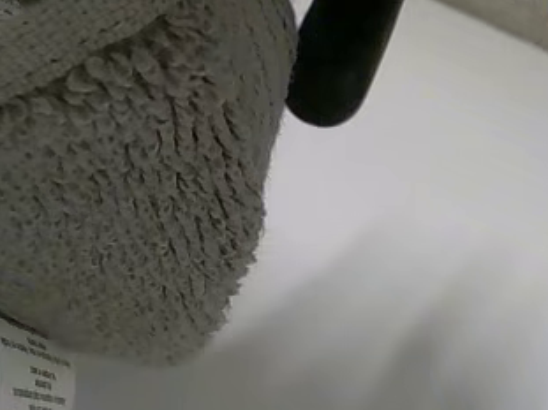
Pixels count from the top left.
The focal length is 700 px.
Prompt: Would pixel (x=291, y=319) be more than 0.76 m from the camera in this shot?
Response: No

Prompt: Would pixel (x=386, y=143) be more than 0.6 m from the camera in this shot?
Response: No

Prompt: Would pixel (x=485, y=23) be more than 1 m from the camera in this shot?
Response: No

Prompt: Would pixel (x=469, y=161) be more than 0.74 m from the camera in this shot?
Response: No

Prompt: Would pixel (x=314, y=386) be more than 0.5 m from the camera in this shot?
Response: No

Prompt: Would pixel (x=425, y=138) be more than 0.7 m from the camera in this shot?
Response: No

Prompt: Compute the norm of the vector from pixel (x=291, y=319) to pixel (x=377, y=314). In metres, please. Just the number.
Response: 0.049

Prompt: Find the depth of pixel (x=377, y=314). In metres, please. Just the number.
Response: 0.375

